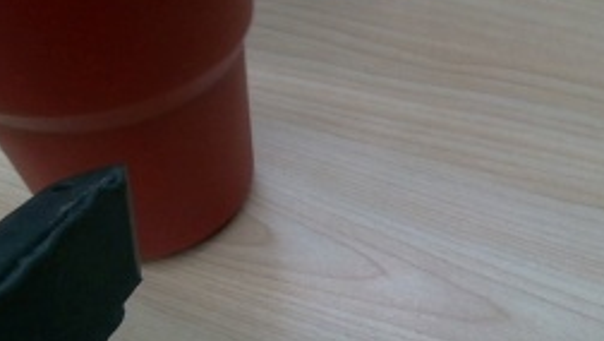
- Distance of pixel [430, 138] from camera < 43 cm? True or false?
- true
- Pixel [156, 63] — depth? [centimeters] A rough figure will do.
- 13 cm, roughly.
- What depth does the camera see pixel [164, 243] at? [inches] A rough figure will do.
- Pixel [164, 243] sits about 7 in away.
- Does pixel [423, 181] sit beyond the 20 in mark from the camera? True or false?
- false
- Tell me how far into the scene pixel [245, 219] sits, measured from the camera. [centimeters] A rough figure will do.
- Estimated at 20 cm.
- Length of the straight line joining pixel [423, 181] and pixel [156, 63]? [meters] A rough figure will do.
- Roughly 0.12 m in a straight line.
